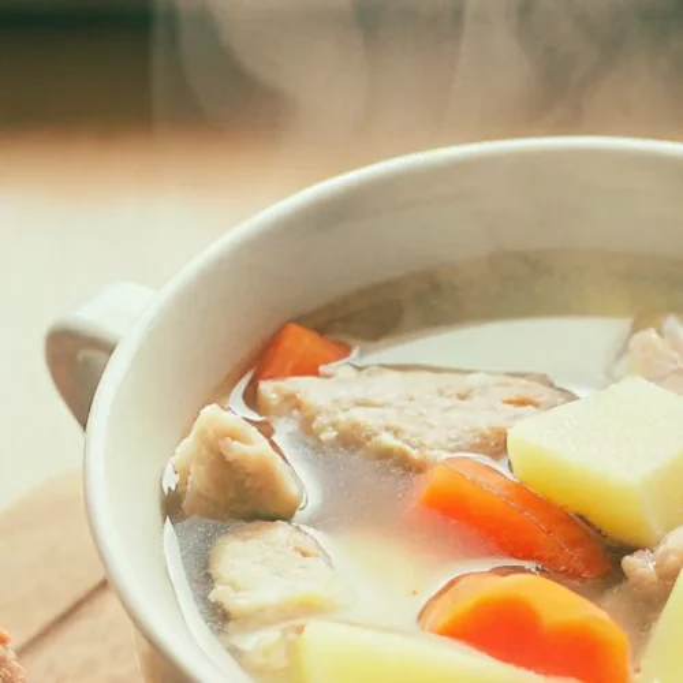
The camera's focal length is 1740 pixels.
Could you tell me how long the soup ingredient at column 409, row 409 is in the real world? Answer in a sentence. It's about 4.6 centimeters long.
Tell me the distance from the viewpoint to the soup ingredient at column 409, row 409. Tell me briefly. About 26.0 centimeters.
